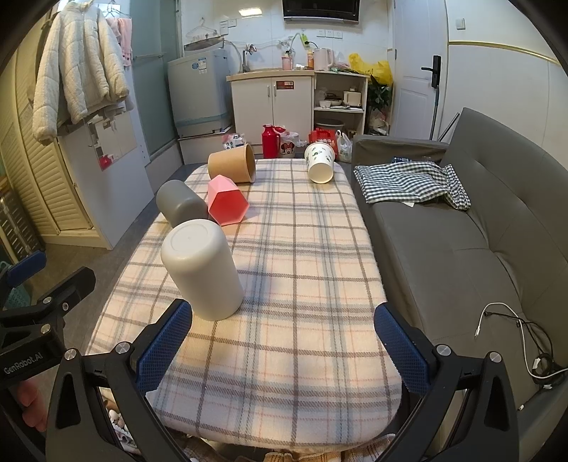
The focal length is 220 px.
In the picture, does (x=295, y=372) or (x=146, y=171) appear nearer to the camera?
(x=295, y=372)

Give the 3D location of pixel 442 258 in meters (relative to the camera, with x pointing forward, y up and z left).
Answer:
(0.543, -0.063, -0.486)

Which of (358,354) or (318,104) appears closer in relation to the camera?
(358,354)

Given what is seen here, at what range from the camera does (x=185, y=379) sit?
18.0 cm

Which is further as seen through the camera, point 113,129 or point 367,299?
point 113,129

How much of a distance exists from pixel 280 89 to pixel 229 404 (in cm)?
198.6

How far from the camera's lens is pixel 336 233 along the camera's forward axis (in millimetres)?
342

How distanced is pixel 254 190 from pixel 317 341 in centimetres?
33.0

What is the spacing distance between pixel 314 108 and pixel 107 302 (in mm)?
1971

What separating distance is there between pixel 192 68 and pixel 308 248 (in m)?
1.91

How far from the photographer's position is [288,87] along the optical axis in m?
1.54

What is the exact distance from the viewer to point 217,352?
0.679ft

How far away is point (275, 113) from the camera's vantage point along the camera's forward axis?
169.8 centimetres

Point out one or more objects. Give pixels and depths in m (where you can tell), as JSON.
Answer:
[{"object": "grey sofa", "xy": [462, 231], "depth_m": 0.628}, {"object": "checked cloth", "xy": [408, 181], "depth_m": 0.807}, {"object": "white cable", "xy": [524, 349]}]

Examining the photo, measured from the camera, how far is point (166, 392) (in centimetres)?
16.5

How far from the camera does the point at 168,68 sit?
1.28 metres

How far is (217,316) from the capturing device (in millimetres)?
230

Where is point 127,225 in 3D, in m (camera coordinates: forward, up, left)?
(1.202, 0.088, 1.057)
